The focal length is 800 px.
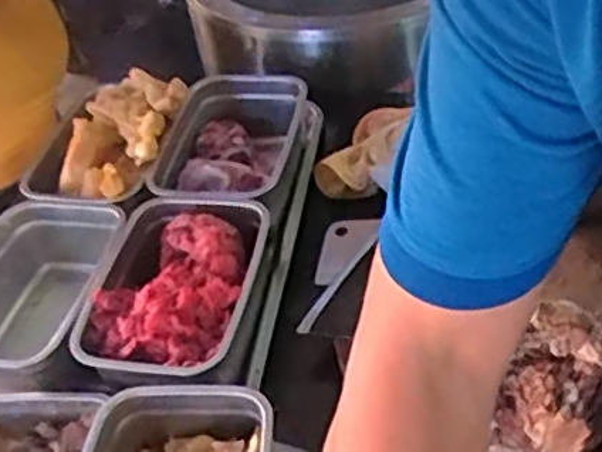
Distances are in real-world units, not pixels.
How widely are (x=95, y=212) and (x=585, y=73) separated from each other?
0.639m

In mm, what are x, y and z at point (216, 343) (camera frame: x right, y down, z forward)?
(-74, 102, 702)

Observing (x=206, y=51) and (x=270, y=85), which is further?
(x=206, y=51)

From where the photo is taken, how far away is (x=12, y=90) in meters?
1.039

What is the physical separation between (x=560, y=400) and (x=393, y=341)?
0.884ft

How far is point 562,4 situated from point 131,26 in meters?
1.782

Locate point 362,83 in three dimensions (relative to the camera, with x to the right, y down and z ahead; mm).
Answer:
(81, -187, 1057)

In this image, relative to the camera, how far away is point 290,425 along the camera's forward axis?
0.751 m

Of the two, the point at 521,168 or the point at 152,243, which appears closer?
the point at 521,168

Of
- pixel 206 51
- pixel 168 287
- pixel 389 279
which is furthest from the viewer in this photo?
pixel 206 51

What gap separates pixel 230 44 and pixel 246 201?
43.1 cm

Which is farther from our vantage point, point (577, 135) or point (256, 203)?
point (256, 203)

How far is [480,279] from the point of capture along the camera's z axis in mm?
333

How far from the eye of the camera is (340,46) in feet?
3.348

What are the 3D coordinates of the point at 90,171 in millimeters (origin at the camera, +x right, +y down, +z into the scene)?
(-221, -57, 842)

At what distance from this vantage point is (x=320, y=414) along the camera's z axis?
760mm

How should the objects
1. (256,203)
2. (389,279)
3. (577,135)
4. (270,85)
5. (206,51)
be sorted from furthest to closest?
(206,51) → (270,85) → (256,203) → (389,279) → (577,135)

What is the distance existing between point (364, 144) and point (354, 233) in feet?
0.461

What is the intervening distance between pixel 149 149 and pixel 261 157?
157mm

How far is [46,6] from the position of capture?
1.016 meters

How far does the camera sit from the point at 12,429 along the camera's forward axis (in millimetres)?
733

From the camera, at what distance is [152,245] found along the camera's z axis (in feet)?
2.702

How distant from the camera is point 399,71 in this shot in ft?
3.477
